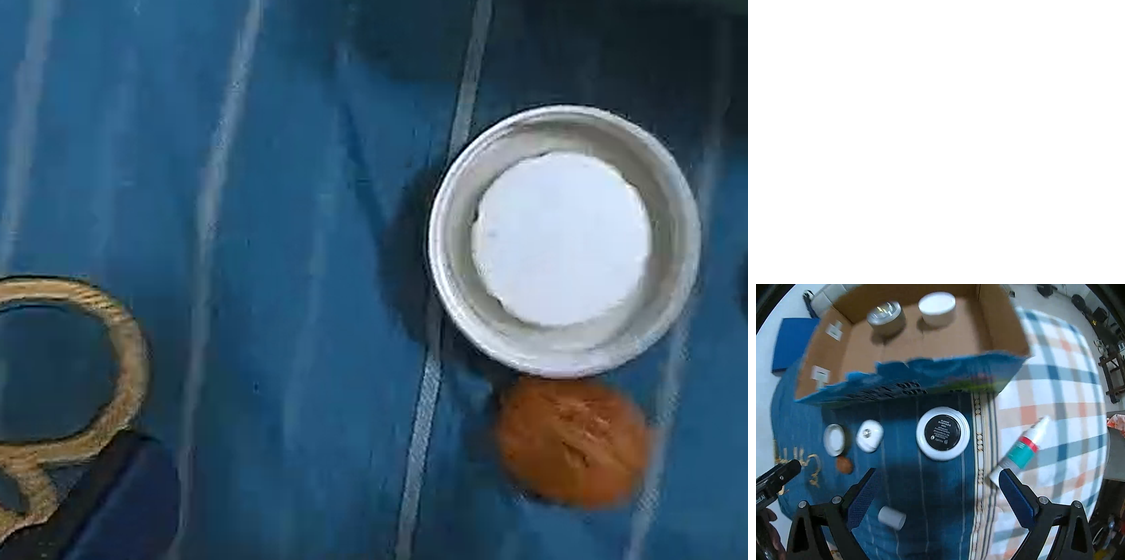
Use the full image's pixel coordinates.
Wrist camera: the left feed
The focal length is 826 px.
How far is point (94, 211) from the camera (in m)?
0.22
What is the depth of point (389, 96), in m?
0.22
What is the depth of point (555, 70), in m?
0.22
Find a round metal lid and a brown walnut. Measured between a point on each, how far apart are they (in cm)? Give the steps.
Round metal lid: at (566, 242), depth: about 20.2 cm
Brown walnut: at (573, 442), depth: about 20.3 cm
Difference across the image: about 5.2 cm
Depth difference = 20.3 - 20.2 = 0.1 cm
Distance = sqrt(difference across the image^2 + depth difference^2) = sqrt(5.2^2 + 0.1^2) = 5.2 cm
